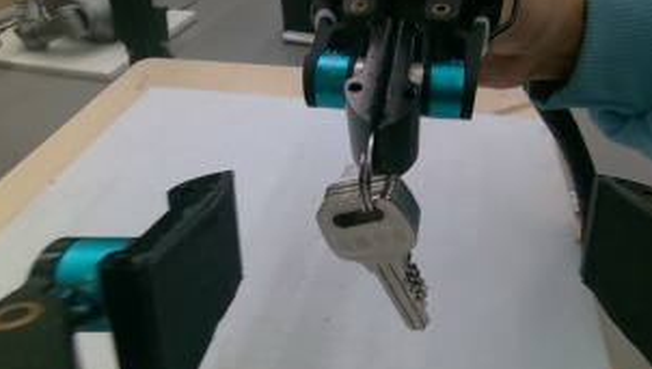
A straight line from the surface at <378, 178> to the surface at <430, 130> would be 43.5 cm long.
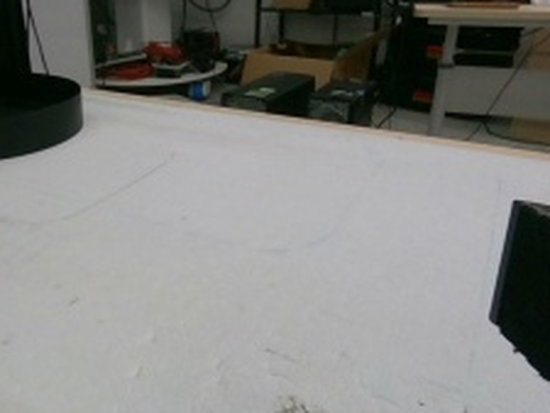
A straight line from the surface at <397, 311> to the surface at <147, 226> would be 13.1 cm long.
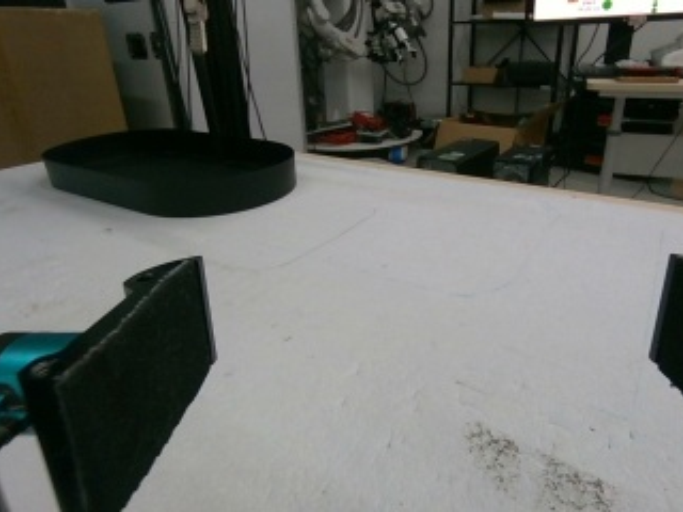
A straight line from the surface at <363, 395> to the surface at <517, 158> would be 175.5 cm long.
